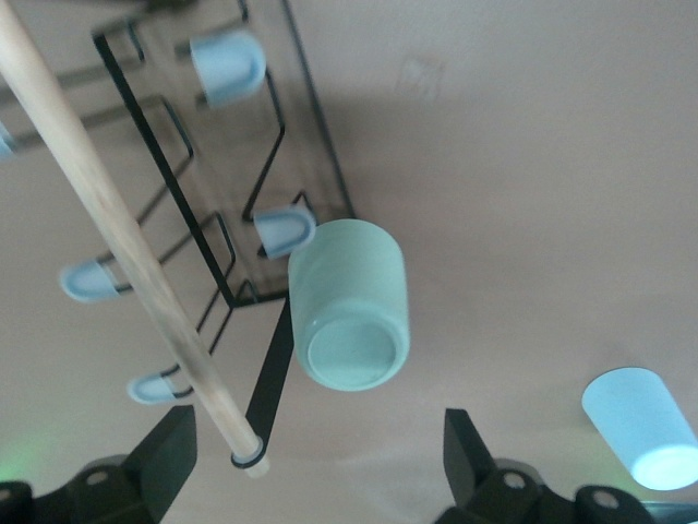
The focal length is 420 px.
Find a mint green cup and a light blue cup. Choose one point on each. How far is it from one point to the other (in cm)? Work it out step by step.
Mint green cup: pixel (349, 320), depth ≈ 20.8 cm
Light blue cup: pixel (642, 435), depth ≈ 35.1 cm
Offset across the image ≈ 27.2 cm
Depth offset = 35.1 − 20.8 = 14.3 cm
Total distance = √(offset across the image² + depth offset²) = √(27.2² + 14.3²) = 30.7 cm
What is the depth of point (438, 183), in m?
0.325
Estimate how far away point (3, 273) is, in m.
0.383
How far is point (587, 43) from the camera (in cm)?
27.5
